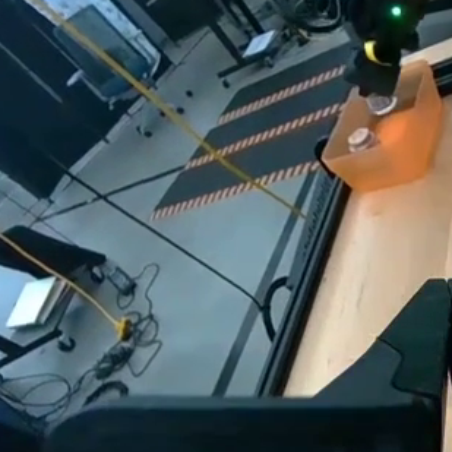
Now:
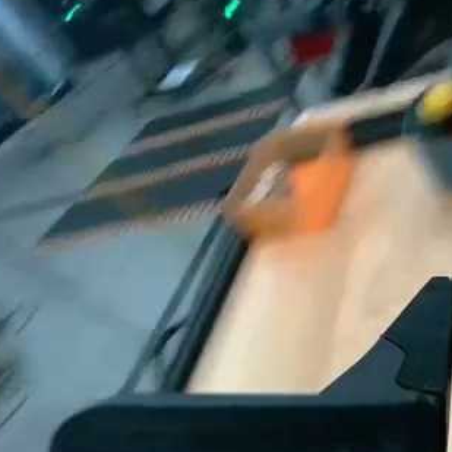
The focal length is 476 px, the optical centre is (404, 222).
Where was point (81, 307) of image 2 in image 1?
[196, 266]
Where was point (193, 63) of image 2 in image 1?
[272, 30]
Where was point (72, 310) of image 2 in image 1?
[189, 269]
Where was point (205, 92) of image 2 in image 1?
[287, 57]
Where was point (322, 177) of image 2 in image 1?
[415, 126]
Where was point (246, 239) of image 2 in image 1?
[344, 193]
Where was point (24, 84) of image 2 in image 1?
[130, 64]
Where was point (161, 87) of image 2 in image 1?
[245, 56]
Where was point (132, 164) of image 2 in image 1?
[228, 132]
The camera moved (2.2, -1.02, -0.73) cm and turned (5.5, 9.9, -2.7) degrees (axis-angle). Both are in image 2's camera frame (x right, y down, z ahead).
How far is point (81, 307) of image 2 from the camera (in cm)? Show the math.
Match in image 1: (196, 266)
Lens distortion: too large to triangulate
Depth ≈ 222.8 cm
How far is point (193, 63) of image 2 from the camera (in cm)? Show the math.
Match in image 1: (272, 30)
Lens distortion: small
Corrected for the turn = (272, 30) rotated by (-5.5, -9.9, 2.7) degrees = (193, 63)
Disparity in x = 193 - 193 = 0 px, too small to triangulate
Depth ≈ 437.2 cm
